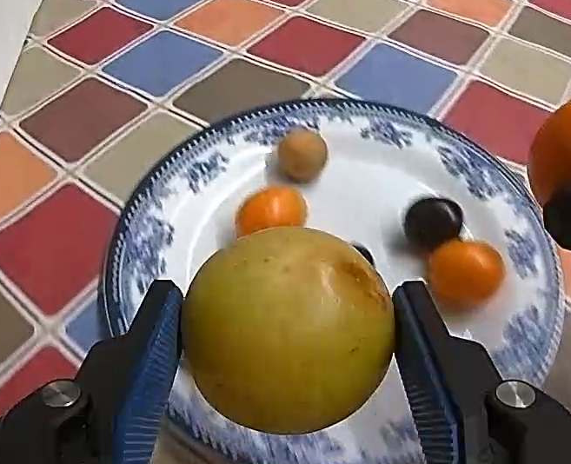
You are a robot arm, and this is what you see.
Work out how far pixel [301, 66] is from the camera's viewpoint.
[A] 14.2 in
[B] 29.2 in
A
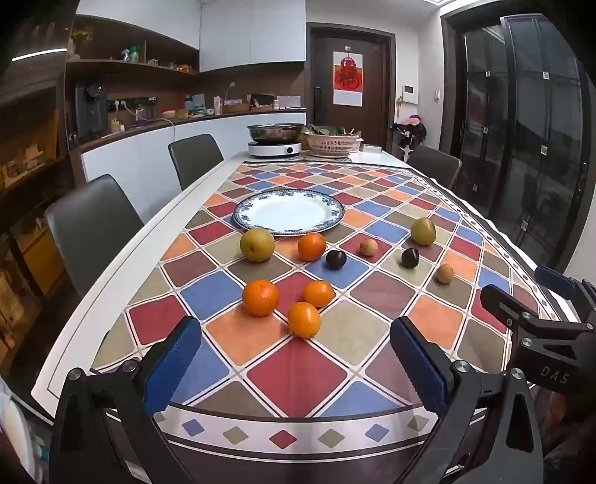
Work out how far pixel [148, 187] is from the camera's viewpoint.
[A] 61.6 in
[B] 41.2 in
B
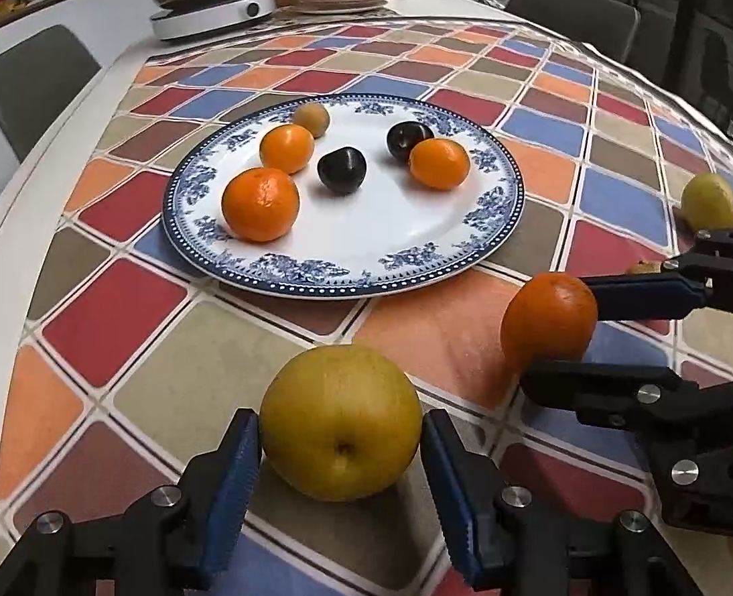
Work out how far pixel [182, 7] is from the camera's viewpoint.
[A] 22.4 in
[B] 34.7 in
A
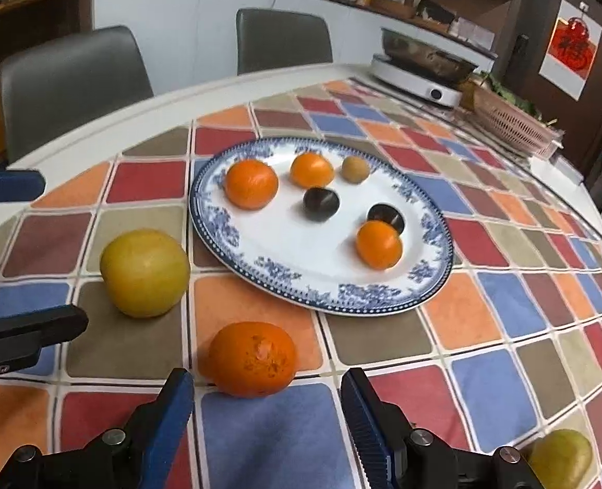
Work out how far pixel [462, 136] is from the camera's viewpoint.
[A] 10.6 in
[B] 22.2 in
B
